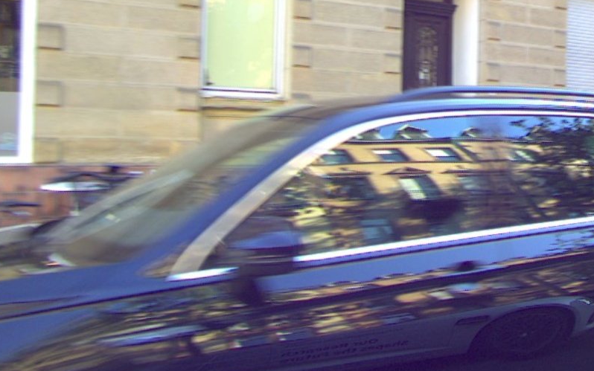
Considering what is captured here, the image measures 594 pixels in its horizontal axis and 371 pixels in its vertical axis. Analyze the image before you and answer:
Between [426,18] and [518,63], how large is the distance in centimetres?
164

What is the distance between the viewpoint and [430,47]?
11.4 meters

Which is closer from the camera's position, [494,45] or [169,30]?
[169,30]

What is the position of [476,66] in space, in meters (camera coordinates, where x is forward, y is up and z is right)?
(10.48, 1.68, 2.63)

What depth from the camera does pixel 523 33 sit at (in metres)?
10.7

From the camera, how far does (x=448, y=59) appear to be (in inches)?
444

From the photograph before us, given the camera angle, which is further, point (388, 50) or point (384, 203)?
point (388, 50)

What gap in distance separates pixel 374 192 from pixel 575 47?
9.03 metres

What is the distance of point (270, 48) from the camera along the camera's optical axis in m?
9.54

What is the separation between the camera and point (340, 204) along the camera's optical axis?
3.86 metres

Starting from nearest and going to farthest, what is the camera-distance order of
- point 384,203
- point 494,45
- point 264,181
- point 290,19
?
point 264,181
point 384,203
point 290,19
point 494,45

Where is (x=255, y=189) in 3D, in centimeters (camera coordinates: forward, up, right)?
(243, -1, -12)

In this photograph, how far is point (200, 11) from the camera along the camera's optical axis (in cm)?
922

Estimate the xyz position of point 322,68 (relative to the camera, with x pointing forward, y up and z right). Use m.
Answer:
(9.53, 1.47, 0.34)

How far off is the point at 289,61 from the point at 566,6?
4.99 metres

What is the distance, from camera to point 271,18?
9.50m

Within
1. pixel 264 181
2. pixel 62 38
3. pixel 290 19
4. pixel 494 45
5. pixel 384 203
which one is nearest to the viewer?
pixel 264 181

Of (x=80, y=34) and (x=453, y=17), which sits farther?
(x=453, y=17)

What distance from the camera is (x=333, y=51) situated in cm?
955

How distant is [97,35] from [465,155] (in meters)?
6.79

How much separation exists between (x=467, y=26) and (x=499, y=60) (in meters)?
0.73

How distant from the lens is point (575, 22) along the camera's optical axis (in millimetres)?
11261

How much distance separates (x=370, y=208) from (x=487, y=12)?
752 cm
